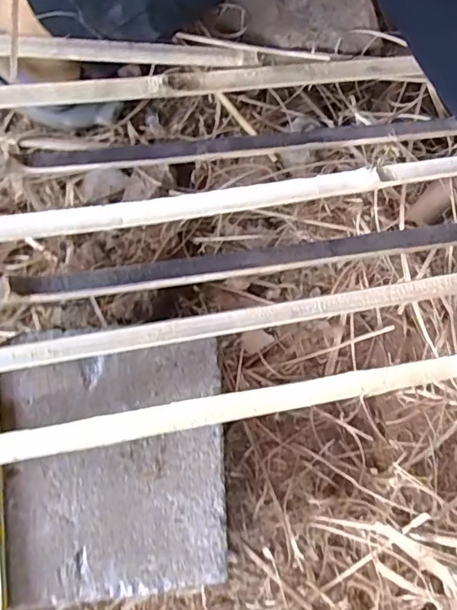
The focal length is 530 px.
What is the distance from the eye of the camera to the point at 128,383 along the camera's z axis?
0.464 metres

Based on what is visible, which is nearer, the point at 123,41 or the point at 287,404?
the point at 287,404

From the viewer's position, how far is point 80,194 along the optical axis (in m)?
0.573

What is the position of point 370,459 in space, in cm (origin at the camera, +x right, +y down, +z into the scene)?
(14.2, 14.6, 52.1)

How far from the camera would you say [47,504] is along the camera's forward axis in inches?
17.21

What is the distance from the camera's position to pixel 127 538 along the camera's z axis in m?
0.437

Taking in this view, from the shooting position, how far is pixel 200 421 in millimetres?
432

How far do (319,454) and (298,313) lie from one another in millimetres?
151

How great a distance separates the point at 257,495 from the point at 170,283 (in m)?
0.210

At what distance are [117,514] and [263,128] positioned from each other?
1.307 feet

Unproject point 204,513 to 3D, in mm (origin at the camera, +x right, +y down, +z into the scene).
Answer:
(-13, 158, 443)

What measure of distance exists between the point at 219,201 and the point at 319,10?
25.4 cm

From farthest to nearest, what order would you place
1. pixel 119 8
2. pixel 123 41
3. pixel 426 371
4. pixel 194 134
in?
pixel 194 134 → pixel 123 41 → pixel 119 8 → pixel 426 371

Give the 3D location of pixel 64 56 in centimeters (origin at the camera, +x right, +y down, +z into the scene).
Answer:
(-15.8, -25.0, 53.1)

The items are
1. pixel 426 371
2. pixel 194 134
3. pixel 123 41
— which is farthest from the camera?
pixel 194 134

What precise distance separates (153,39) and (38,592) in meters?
0.475

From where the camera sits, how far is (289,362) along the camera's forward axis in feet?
1.749

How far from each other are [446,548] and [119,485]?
27.2 centimetres

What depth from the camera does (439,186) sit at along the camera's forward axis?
49.3cm

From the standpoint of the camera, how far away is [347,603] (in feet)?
1.572

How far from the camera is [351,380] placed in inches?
17.09

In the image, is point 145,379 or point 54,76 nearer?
point 145,379
